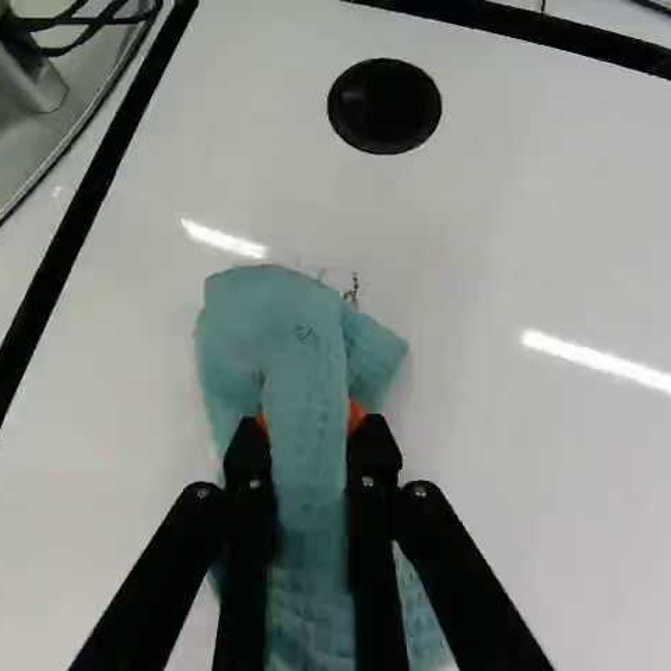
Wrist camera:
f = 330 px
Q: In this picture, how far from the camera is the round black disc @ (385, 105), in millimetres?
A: 260
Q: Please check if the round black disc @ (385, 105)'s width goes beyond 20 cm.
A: No.
